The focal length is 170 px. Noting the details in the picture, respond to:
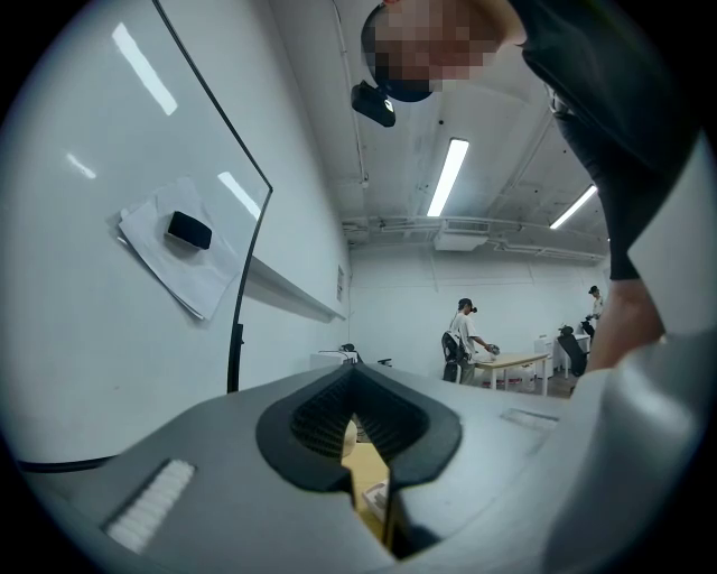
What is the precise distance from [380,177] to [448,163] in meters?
0.995

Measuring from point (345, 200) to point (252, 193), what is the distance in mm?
2200

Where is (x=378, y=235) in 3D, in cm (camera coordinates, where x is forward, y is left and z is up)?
(351.4, -42.6, 106.7)

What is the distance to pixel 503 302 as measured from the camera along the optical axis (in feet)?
9.464

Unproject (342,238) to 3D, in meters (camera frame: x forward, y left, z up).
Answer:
(2.905, 0.278, 0.839)

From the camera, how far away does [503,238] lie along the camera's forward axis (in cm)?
290.9

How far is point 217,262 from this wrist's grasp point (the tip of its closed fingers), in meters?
0.502

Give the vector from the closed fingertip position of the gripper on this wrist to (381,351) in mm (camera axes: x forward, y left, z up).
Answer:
(2753, -404, -1105)

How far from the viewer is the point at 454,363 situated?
6.471ft

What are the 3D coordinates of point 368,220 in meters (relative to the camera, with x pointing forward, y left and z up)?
(2.895, -0.177, 1.169)

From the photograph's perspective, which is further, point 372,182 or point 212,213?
point 372,182

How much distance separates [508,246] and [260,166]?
439.9 centimetres

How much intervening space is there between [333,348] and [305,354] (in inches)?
38.18

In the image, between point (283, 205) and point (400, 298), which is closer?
point (283, 205)

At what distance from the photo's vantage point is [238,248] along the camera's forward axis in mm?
471

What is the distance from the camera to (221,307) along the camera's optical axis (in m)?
0.403

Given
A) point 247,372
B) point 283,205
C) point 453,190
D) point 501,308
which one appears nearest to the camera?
point 247,372

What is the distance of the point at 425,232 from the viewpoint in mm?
3361

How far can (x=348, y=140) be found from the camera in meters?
1.632

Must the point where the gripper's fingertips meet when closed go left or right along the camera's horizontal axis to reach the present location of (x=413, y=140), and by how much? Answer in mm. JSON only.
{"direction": "right", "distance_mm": 684}

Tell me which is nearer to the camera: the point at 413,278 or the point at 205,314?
the point at 205,314

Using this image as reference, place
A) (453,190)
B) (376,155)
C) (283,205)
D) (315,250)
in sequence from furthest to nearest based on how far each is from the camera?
1. (453,190)
2. (376,155)
3. (315,250)
4. (283,205)

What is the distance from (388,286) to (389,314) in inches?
21.53

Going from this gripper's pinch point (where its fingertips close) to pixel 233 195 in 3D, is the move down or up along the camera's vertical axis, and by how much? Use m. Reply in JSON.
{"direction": "up", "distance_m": 0.341}

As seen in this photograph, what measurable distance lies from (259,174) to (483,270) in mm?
4011

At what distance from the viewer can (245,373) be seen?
783mm

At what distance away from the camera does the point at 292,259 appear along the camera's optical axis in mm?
1157
